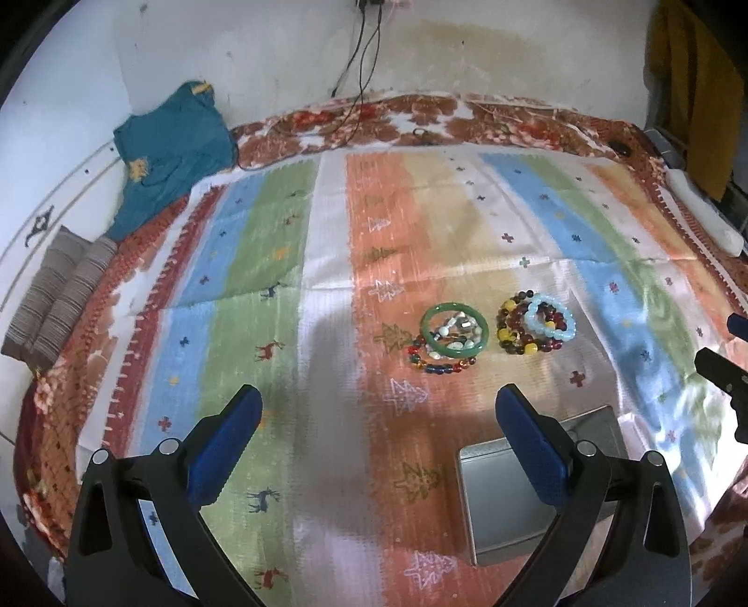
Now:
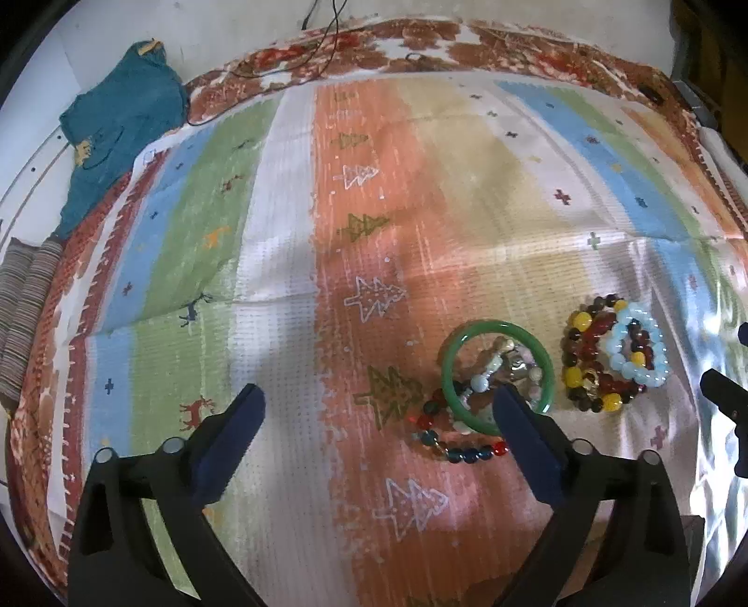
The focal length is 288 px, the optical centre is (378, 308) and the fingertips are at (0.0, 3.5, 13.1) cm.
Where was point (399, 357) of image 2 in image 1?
[399, 319]
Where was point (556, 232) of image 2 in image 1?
[497, 258]
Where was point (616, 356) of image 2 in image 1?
[531, 322]
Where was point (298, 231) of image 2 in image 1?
[341, 254]
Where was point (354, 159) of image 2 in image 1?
[375, 214]
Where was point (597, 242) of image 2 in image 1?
[527, 263]
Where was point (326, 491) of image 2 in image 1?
[355, 385]
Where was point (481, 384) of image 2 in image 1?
[444, 331]
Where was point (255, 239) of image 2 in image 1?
[313, 256]
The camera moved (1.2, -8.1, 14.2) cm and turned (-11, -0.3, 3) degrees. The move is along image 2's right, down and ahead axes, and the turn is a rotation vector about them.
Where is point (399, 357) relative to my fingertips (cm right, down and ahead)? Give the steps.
Match in image 1: (399, 319)
Lens distortion: small
Corrected for the turn = (399, 319) rotated by (11, 0.3, -3) degrees = (400, 262)
Parallax in y = 262 - 357 = -95 px
Pixels from centre = 262 - 308 = -46 px
Depth = (focal length * move down - pixels from centre * move ahead) / parallax = (288 * (-8.1) - (-46) * 14.2) / (-95) = (-2332.8 - (-653.2)) / (-95) = -1679.6 / (-95) = 17.7 cm
Right of the camera = (x - centre x) * depth / focal length = (399 - 378) * 17.7 / 288 = 1.3 cm
Down from the camera = (y - centre y) * depth / focal length = (357 - 308) * 17.7 / 288 = 3.0 cm
From the fingertips = (right, down, depth) - fingertips = (1.3, 3.0, 17.7) - (0.0, 3.5, 13.1) = (1.3, -0.5, 4.6) cm
Between the fingers? no
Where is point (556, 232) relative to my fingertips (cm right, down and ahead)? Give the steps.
Match in image 1: (497, 258)
Lens distortion: too large to triangulate
Depth by eye ≈ 20.1 cm
Right of the camera ≈ 14.7 cm
Down from the camera ≈ -6.3 cm
From the fingertips = (right, down, depth) - fingertips = (14.7, -6.3, 20.1) - (0.0, 3.5, 13.1) = (14.7, -9.8, 7.0) cm
Between the fingers? no
